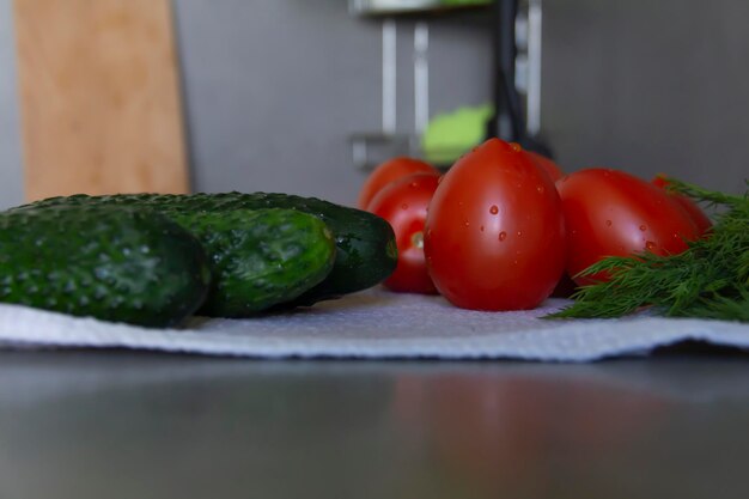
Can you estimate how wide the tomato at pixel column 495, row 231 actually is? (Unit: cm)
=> 5.2
